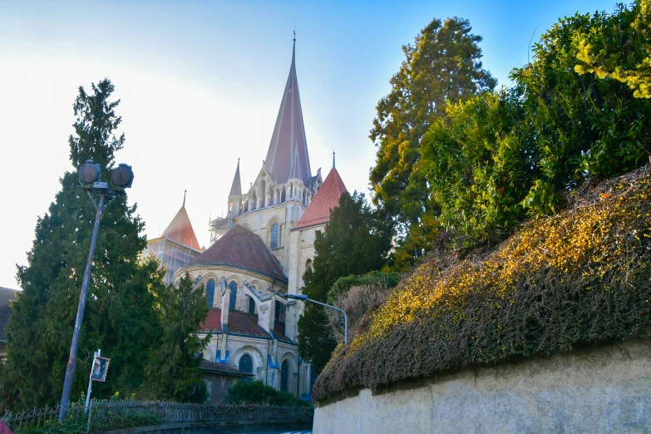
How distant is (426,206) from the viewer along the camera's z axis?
22.2m

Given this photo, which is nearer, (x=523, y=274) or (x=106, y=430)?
(x=523, y=274)

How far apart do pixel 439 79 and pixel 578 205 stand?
19.1 meters

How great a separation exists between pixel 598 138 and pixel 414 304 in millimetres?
4328

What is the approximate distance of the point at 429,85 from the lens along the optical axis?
2511 cm

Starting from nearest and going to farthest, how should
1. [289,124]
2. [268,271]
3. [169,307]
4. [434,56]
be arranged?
1. [169,307]
2. [434,56]
3. [268,271]
4. [289,124]

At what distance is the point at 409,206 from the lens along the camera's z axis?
22.4 m

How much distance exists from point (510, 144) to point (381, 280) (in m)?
13.5

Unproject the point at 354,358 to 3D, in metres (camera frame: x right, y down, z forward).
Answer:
(0.66, 3.20, 11.82)

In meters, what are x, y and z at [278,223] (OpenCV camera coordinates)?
(-4.65, 0.62, 52.31)

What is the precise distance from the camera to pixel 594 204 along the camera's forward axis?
6.95 metres

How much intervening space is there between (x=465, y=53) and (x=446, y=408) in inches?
825

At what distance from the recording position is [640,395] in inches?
221

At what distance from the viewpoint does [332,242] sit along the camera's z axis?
29828 millimetres

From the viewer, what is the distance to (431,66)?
25859 millimetres

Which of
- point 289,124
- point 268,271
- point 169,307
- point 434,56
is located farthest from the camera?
point 289,124

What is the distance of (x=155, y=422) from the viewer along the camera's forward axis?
16344mm

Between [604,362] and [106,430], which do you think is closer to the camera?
[604,362]

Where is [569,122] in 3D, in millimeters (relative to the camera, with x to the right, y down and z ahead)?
(3764, -1453, 8070)

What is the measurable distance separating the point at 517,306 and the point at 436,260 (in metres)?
4.19

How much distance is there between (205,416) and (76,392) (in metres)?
5.54

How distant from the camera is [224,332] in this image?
35969mm
